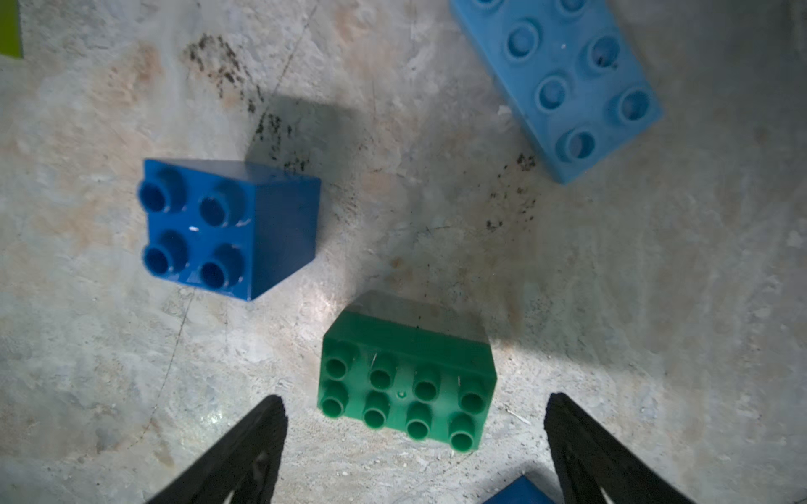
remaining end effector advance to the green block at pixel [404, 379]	0.4 in
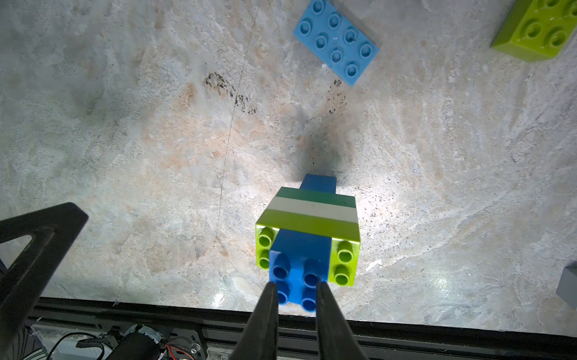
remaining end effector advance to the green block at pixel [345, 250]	0.9 in
